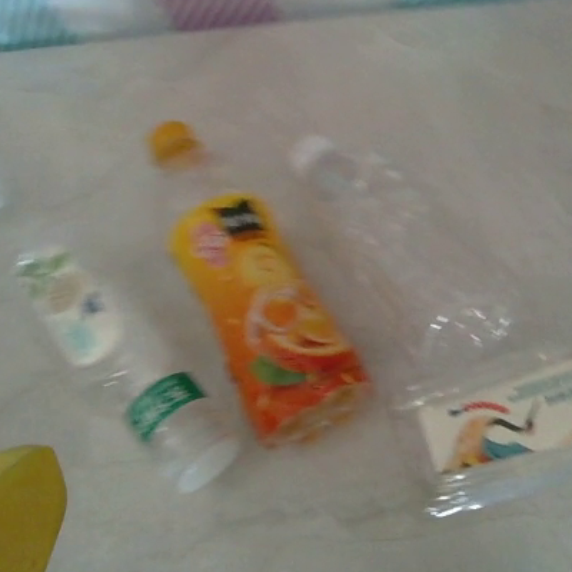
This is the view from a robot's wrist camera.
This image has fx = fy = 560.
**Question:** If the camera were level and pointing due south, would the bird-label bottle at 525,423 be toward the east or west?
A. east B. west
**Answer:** B

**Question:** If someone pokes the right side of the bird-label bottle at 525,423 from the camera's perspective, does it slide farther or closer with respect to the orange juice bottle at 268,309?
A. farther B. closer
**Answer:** B

